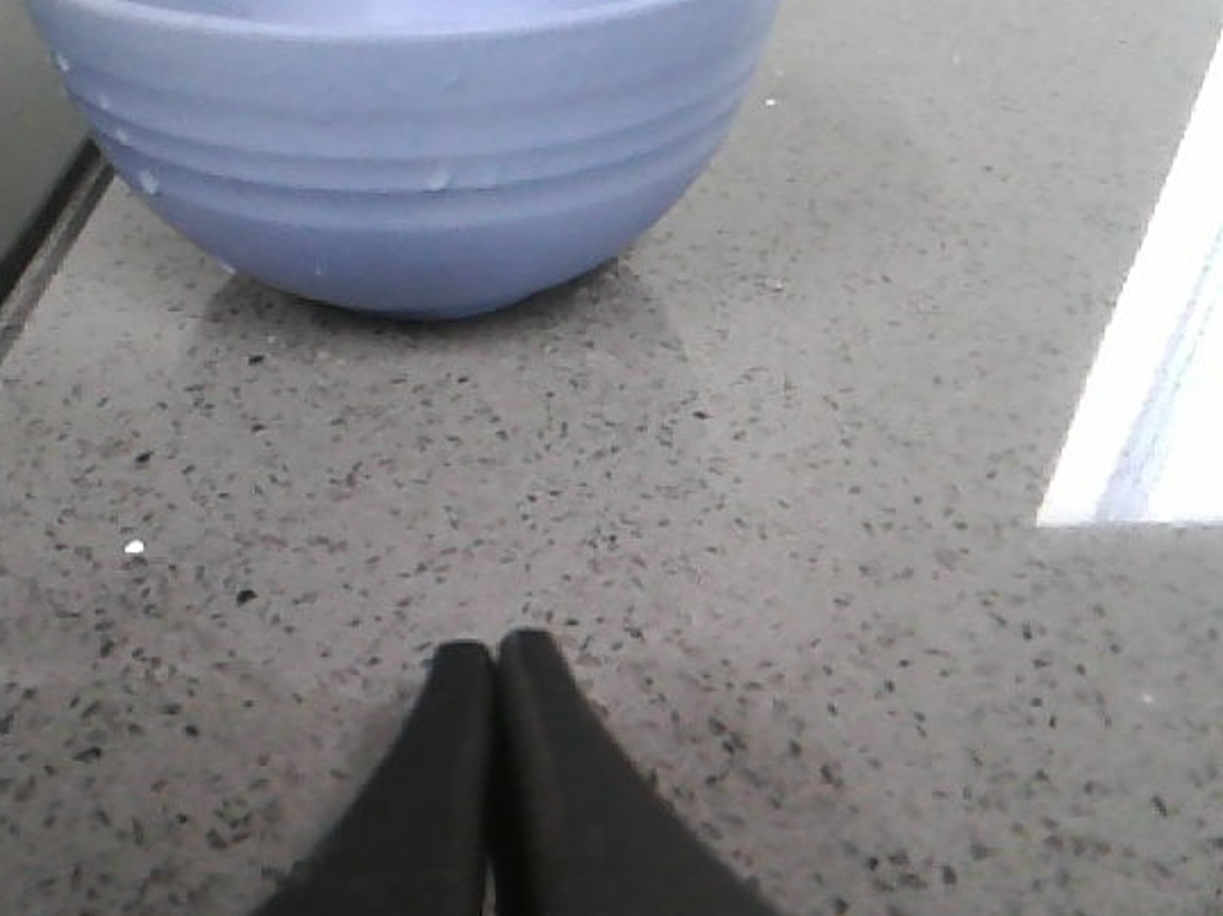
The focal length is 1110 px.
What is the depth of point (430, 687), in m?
0.10
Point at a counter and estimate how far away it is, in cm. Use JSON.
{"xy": [453, 553], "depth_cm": 18.0}
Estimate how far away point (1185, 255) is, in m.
0.26
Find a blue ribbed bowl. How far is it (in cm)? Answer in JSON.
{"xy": [410, 85], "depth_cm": 16.3}
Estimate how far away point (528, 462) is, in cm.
19.8
